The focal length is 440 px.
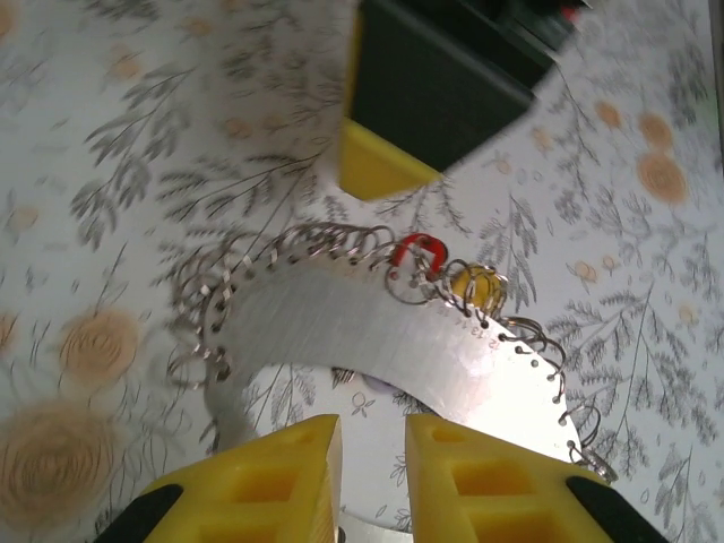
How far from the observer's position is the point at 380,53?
0.121 metres

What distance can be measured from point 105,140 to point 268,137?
0.245 ft

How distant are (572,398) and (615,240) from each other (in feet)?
0.341

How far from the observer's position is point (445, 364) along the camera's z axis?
20.4 cm

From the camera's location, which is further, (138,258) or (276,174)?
(276,174)

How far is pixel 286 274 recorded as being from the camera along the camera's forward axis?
20.1 cm

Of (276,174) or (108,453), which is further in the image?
(276,174)

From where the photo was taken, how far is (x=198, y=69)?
0.229 m

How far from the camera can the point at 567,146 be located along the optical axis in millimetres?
278

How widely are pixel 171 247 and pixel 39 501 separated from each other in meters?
0.103

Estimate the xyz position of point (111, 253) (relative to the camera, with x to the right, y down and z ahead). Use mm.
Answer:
(-107, -8, 185)

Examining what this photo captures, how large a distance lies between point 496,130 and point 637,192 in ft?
0.657

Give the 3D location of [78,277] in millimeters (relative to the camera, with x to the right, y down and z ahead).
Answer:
(-117, 2, 178)

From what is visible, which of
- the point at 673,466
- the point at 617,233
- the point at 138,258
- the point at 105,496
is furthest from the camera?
the point at 617,233

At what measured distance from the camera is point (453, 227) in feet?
0.765

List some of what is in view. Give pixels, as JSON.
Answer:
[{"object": "keyring", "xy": [341, 328]}]

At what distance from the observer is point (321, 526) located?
0.061m

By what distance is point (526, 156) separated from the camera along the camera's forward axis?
26.6 cm
